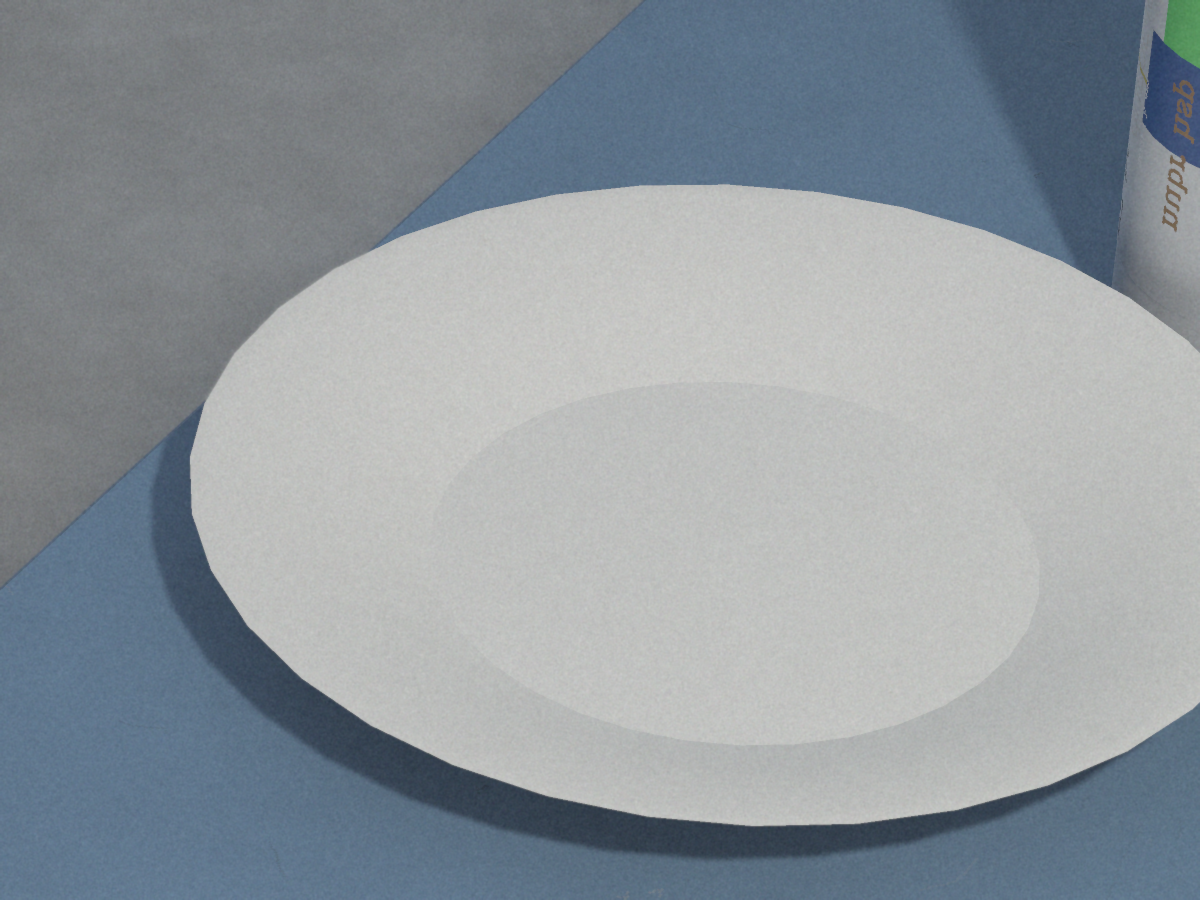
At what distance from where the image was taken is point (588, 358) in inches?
31.60

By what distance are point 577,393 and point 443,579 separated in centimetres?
5.4

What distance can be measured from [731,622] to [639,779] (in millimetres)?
55

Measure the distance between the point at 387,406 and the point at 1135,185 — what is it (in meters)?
0.13

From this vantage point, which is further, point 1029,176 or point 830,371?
point 1029,176

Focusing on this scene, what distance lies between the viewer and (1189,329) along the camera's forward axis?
80.6 centimetres

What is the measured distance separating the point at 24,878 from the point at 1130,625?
0.549 ft

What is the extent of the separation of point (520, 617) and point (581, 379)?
0.204ft

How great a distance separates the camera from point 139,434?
7.154ft

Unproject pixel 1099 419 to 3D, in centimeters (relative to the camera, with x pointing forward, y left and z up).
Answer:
(78.6, -7.8, 0.5)

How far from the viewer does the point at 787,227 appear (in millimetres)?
819

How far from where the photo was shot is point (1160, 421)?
0.78 metres

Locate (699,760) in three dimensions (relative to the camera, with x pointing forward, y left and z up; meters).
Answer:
(0.716, -0.014, -0.044)

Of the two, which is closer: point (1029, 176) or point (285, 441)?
point (285, 441)

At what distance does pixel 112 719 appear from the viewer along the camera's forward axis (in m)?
0.73

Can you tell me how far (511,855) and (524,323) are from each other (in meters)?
0.12

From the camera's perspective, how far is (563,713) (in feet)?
2.39

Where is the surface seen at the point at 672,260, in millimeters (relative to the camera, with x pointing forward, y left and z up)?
(815, -12, 31)

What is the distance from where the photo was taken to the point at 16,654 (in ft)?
2.44

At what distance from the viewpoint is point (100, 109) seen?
2399 millimetres
